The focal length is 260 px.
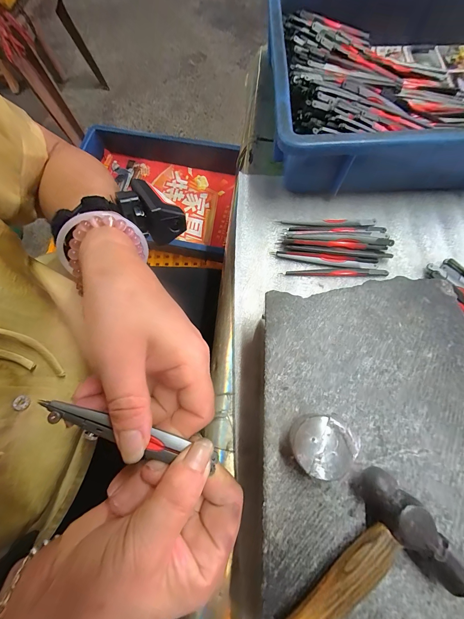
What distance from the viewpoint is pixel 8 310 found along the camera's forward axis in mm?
206

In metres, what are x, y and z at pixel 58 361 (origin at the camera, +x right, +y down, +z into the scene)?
(-0.158, 0.047, 0.237)

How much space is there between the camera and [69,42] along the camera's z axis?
128.7 cm

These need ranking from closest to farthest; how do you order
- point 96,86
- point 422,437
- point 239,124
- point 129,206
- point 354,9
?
point 422,437 < point 129,206 < point 354,9 < point 239,124 < point 96,86

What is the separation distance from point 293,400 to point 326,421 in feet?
0.091

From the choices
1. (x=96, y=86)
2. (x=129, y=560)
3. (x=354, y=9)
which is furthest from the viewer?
(x=96, y=86)

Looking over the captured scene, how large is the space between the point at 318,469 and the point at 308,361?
67 millimetres

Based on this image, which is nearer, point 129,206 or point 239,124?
point 129,206

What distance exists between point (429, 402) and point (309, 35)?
41.5cm

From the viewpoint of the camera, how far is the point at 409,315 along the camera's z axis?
0.645 feet

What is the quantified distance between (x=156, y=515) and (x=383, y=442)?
0.143 m

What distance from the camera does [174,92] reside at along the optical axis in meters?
1.164

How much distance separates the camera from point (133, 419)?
140 millimetres

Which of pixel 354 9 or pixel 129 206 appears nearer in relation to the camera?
pixel 129 206

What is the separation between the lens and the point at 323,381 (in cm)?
18.4

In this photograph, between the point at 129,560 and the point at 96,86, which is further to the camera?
the point at 96,86

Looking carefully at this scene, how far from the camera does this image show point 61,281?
30.7cm

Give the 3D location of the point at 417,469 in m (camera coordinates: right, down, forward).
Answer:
(0.117, 0.101, 0.164)

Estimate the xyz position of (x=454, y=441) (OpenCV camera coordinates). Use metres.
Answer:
(0.144, 0.086, 0.168)

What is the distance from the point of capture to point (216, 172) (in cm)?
67.8

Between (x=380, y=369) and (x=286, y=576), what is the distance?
0.139 metres

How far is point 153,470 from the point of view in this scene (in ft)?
0.483

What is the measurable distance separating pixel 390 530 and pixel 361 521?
20 mm
